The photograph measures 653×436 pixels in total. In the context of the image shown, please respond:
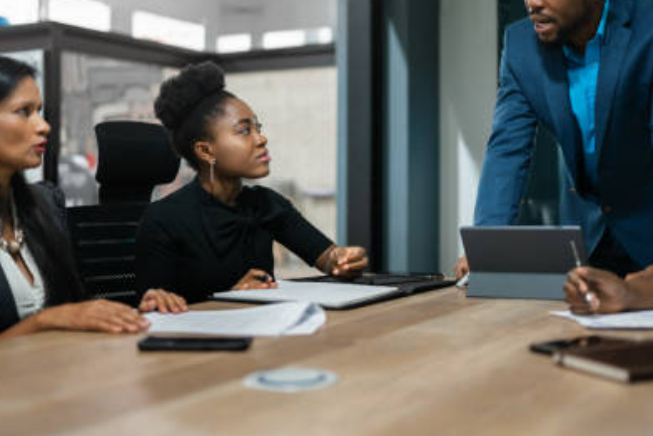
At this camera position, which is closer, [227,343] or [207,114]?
[227,343]

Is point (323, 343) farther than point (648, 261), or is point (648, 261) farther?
point (648, 261)

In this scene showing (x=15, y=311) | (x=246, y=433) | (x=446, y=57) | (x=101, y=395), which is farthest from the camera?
(x=446, y=57)

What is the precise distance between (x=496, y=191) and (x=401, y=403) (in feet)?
4.89

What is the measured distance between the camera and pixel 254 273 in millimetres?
2109

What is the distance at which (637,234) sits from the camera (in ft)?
7.64

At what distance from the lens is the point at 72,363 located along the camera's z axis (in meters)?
1.15

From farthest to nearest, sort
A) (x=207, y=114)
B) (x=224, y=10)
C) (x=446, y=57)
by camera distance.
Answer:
1. (x=224, y=10)
2. (x=446, y=57)
3. (x=207, y=114)

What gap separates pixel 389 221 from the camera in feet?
17.2

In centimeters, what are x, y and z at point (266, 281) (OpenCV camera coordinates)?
(-15, 15, 211)

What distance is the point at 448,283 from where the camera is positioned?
206 cm

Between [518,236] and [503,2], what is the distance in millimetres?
3236

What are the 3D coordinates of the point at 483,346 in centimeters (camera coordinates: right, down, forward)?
(23, 19, 126)

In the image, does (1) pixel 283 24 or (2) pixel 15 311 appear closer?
(2) pixel 15 311

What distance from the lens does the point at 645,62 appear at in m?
2.24

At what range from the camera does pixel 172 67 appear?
595 cm

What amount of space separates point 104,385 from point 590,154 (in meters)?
1.73

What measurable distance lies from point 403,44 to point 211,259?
315 cm

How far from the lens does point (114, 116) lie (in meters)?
6.25

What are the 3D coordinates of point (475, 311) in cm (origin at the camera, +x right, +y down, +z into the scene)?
(28, 18, 161)

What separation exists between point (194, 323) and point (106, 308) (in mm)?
147

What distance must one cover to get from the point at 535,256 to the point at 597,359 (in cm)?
71

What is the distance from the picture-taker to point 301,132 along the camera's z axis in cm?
699
